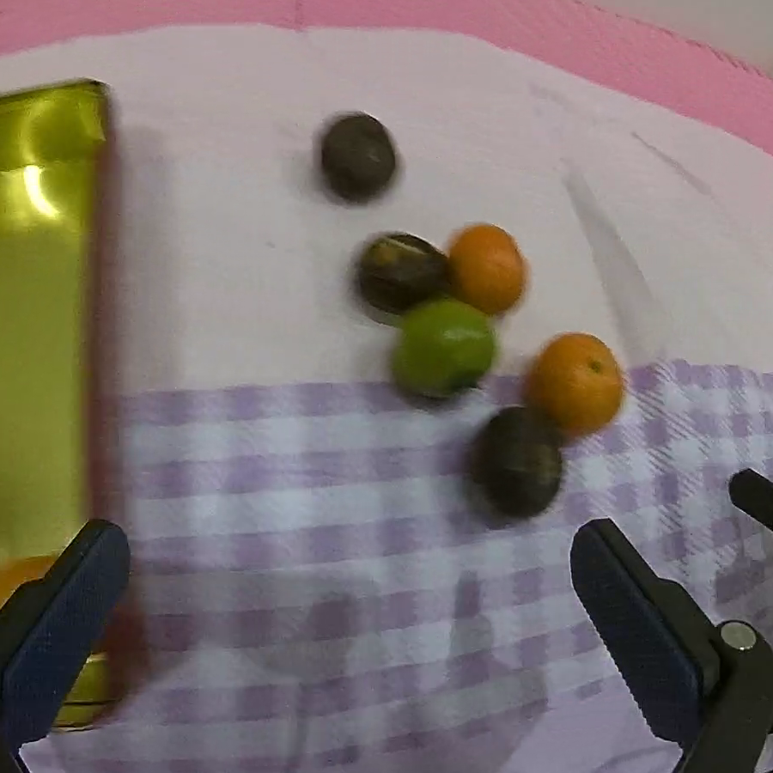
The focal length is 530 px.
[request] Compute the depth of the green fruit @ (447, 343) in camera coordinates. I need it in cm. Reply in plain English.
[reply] From where the picture was taken, the green fruit @ (447, 343) is about 17.5 centimeters away.
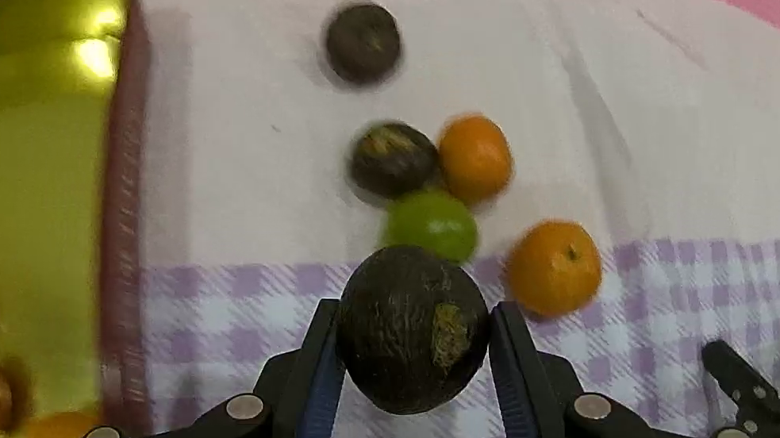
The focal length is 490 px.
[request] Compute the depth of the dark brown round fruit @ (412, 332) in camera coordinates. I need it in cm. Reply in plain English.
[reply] From where the picture was taken, the dark brown round fruit @ (412, 332) is about 10.1 centimeters away.
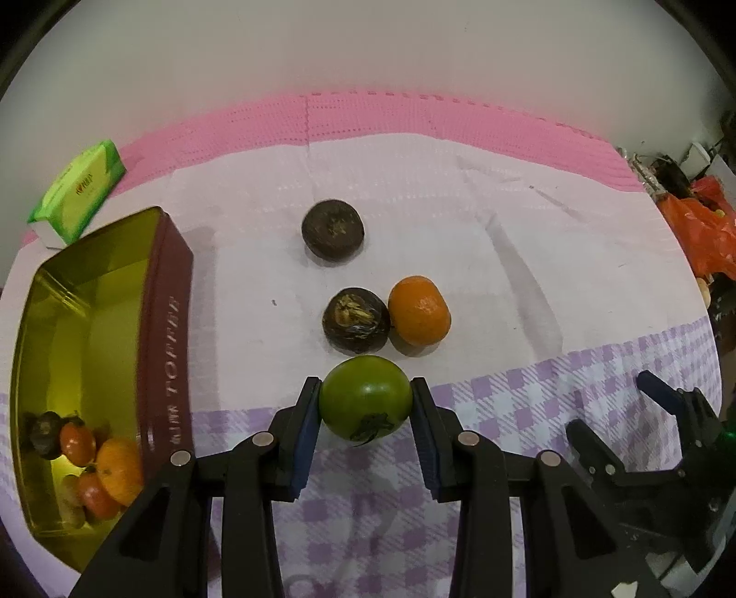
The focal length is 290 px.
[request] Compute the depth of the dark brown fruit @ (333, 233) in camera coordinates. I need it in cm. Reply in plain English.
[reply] From where the picture was taken, the dark brown fruit @ (333, 233) is about 16.6 centimeters away.
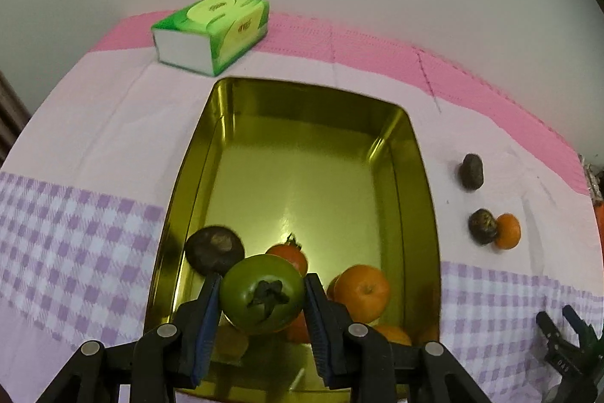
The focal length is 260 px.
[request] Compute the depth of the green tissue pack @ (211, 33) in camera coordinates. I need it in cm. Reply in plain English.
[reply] From where the picture was taken, the green tissue pack @ (211, 33) is about 22.4 centimeters away.
